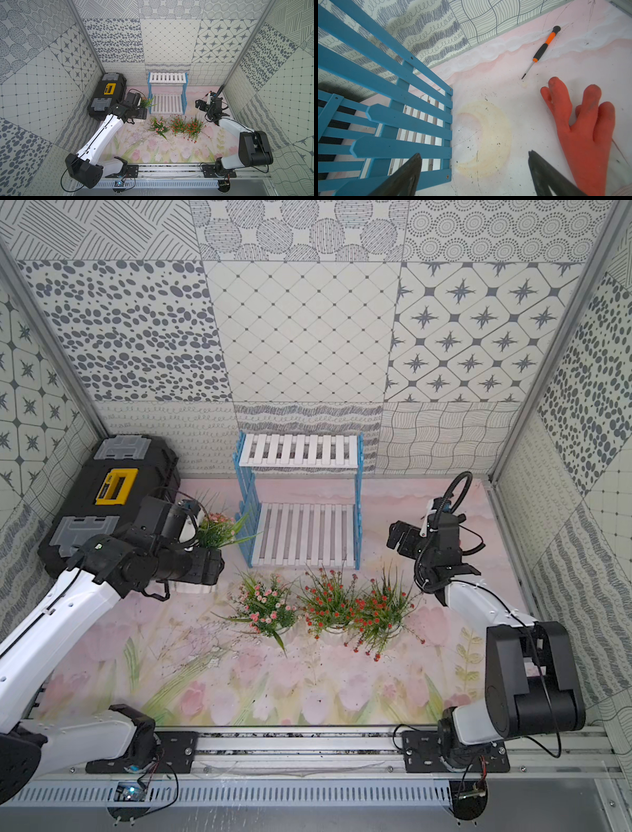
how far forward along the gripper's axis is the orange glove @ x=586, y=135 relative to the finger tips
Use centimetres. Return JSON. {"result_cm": 4.9}
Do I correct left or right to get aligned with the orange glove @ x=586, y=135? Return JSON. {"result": "right"}
